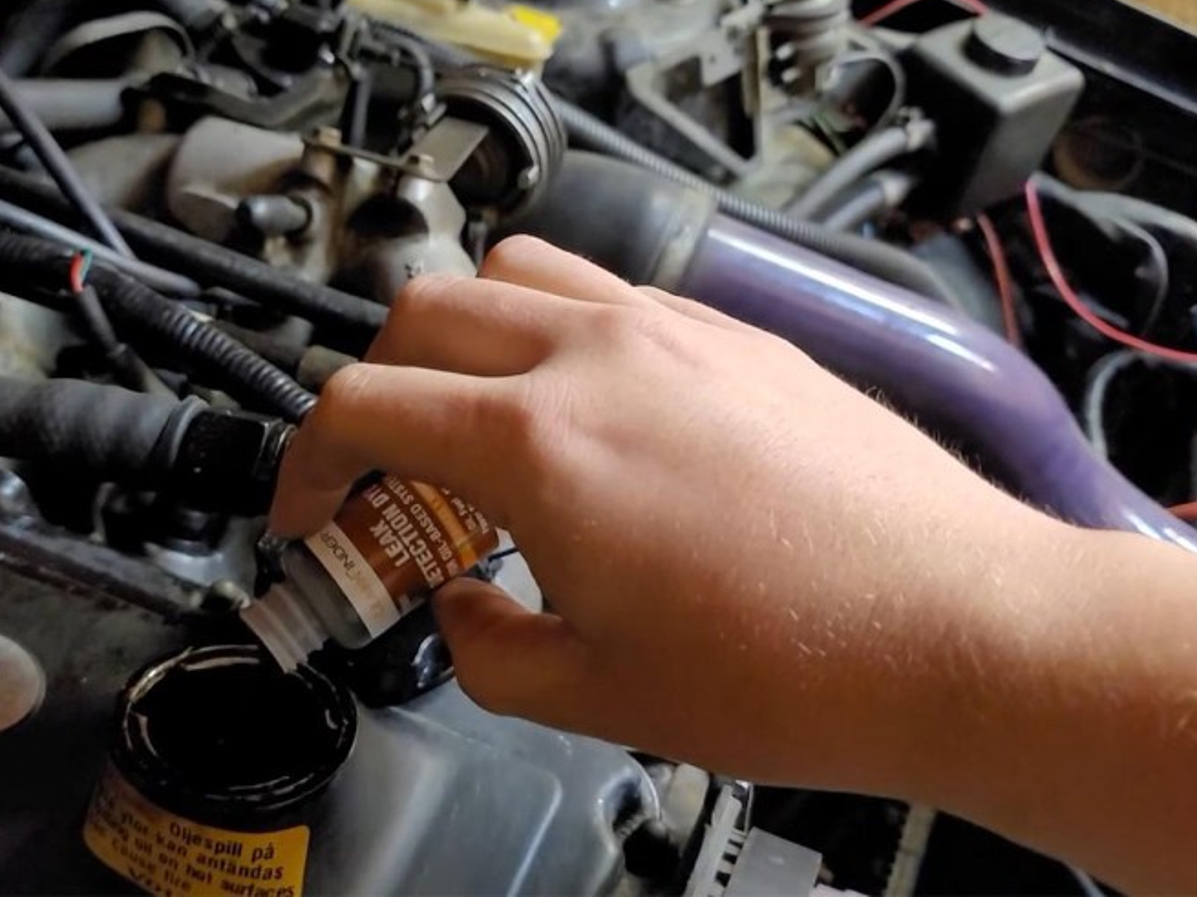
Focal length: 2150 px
width (the bottle of leak detection dye seen at 368,569)	1.1 inches
grip width for the black plastic connector seen at 223,457	1.1 inches
greater camera distance (the ribbed hose seen at 110,289, the bottle of leak detection dye seen at 368,569)	the ribbed hose
